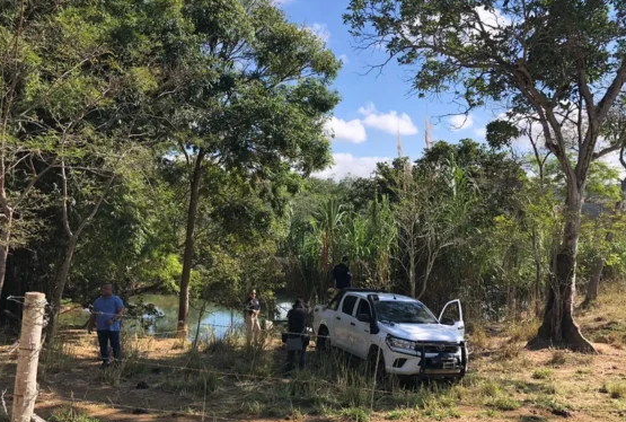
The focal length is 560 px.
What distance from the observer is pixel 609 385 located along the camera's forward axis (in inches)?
391

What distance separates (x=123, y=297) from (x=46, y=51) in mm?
11847

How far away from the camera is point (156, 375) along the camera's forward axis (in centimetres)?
1050

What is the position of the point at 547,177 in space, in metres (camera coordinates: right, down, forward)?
(9.17, -1.30, 21.76)

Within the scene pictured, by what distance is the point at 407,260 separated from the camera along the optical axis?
18380mm

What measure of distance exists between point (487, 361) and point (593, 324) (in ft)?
20.8

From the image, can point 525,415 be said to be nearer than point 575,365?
Yes

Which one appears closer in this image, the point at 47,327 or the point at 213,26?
the point at 47,327

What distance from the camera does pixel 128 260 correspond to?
17.1 metres

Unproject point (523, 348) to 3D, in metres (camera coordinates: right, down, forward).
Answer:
(5.31, 3.45, 13.96)

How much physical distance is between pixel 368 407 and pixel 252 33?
11142 millimetres

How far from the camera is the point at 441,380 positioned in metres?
10.1

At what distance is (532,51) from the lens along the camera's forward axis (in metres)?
13.4

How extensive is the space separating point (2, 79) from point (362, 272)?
11.3 metres

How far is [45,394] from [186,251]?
8.85 metres

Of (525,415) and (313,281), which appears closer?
(525,415)

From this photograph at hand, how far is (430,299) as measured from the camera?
18.1 m

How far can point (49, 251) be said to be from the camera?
51.6 ft

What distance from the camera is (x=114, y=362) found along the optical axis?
425 inches

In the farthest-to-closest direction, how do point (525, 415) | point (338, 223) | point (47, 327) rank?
point (338, 223) → point (47, 327) → point (525, 415)

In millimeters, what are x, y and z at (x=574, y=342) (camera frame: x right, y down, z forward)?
(6399, 3214, 13530)

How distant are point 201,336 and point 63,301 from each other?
9.99 m

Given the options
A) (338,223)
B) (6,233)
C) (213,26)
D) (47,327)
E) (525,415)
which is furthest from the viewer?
(338,223)
